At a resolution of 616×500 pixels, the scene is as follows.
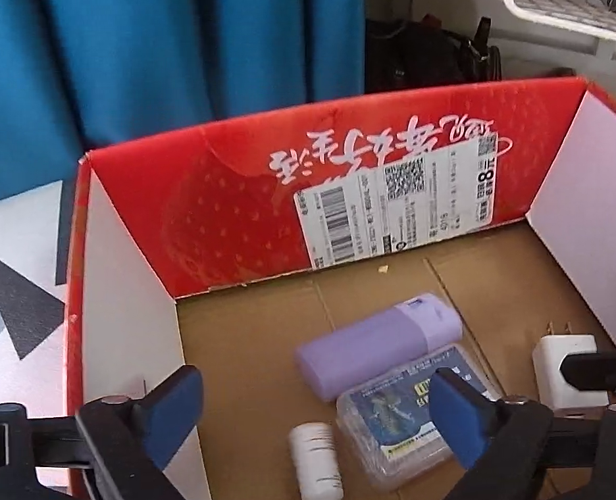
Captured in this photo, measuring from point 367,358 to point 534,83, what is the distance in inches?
7.25

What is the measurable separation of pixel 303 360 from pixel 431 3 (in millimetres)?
806

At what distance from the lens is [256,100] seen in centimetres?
39.2

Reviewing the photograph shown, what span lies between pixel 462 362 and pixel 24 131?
13.73 inches

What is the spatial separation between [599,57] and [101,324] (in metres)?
1.025

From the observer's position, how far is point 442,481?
0.728 feet

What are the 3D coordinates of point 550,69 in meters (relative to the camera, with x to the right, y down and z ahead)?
(0.495, -0.373, 0.874)

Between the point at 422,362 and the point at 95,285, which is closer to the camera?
the point at 95,285

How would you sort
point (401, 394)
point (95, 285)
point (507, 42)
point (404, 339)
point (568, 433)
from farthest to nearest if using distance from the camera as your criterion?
1. point (507, 42)
2. point (404, 339)
3. point (401, 394)
4. point (95, 285)
5. point (568, 433)

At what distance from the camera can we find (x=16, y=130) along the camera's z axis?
32.7cm

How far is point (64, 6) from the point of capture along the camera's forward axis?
26.6 cm

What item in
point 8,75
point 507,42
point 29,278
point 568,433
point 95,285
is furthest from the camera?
point 507,42

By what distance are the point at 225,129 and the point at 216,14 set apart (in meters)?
0.148

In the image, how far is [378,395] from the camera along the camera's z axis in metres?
0.232

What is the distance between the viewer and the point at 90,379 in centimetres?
14.6

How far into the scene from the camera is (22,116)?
0.317 meters

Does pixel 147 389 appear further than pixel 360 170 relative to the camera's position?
No

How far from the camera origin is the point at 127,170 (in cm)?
22.6

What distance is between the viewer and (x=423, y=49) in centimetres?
68.7

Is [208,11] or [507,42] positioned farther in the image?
[507,42]

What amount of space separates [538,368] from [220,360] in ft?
0.598

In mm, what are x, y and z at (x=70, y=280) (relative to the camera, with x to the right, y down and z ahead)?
(-87, 11, 165)

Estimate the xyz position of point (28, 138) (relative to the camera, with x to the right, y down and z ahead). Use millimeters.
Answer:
(-221, -89, 338)
